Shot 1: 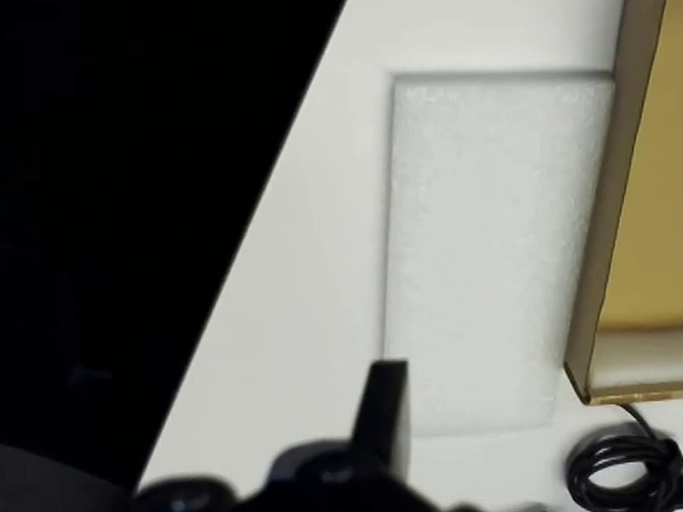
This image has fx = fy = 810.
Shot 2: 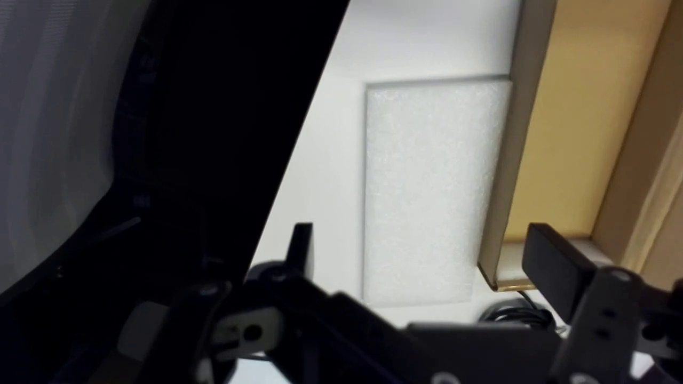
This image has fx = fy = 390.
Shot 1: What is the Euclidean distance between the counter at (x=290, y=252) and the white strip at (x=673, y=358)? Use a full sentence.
The straight-line distance between the counter at (x=290, y=252) and the white strip at (x=673, y=358) is 24.7 cm.

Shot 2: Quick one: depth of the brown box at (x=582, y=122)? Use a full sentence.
The depth at the brown box at (x=582, y=122) is 34.2 cm.

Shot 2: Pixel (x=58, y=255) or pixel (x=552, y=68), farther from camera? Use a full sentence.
Given pixel (x=58, y=255) and pixel (x=552, y=68), the farther one from the lens is pixel (x=58, y=255).

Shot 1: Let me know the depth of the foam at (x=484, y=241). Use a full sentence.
The camera is separated from the foam at (x=484, y=241) by 45.8 cm.

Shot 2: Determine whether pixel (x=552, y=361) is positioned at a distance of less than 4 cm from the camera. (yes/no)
No.

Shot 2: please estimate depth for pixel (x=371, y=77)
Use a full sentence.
Relative to the camera, pixel (x=371, y=77) sits at a depth of 31.1 cm.

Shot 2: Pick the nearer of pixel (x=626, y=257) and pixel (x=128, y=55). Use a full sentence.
Of the two, pixel (x=626, y=257) and pixel (x=128, y=55), the one nearest the camera is pixel (x=626, y=257).

